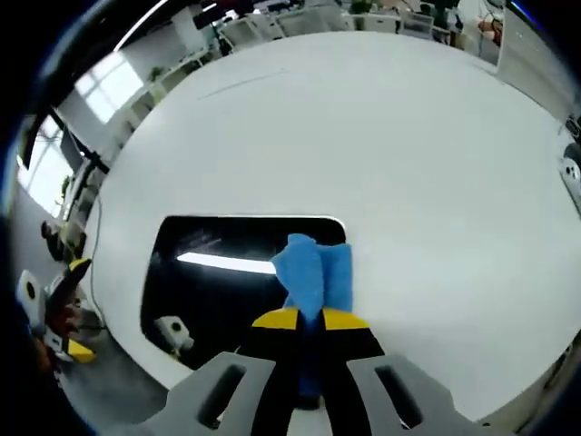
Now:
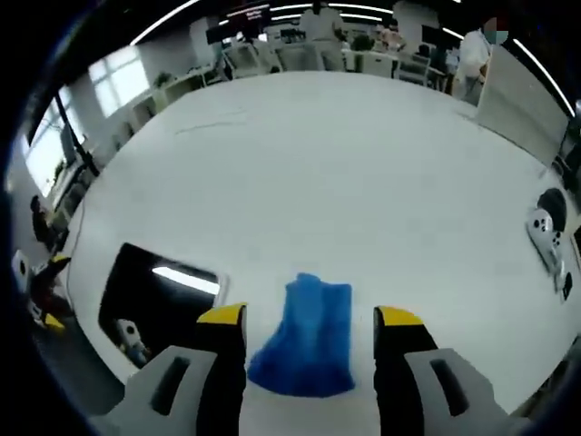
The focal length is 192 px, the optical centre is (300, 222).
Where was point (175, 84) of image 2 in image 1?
[170, 74]
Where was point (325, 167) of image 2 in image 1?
[402, 106]
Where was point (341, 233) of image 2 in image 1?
[447, 164]
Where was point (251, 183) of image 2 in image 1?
[332, 121]
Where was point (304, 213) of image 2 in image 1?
[406, 145]
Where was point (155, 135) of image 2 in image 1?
[172, 110]
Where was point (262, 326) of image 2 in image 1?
[410, 271]
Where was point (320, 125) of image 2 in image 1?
[372, 72]
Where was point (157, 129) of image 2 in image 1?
[172, 105]
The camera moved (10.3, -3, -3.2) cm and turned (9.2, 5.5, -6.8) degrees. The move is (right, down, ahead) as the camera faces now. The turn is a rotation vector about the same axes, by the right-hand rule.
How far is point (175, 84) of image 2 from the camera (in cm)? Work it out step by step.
Same point in image 1: (170, 74)
Lens distortion: too large to triangulate
Depth by eye ≈ 239.5 cm
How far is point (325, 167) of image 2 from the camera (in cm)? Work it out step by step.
Same point in image 1: (402, 106)
Lens distortion: too large to triangulate
Depth by eye ≈ 27.6 cm
